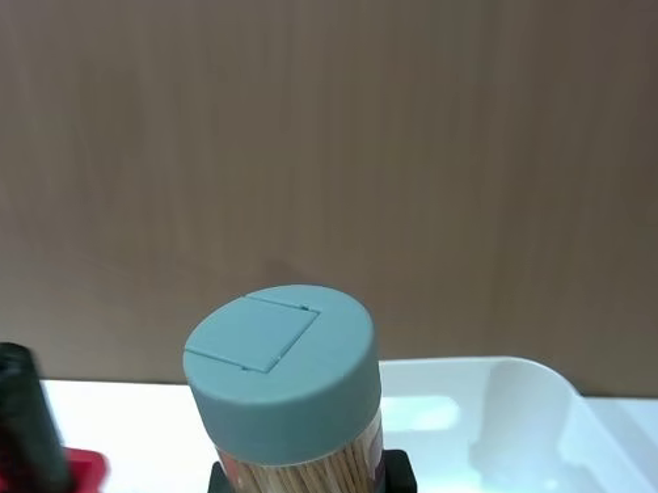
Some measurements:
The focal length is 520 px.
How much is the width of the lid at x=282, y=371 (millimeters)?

Approximately 42 mm.

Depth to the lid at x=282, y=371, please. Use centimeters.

The lid at x=282, y=371 sits about 11.1 cm away.

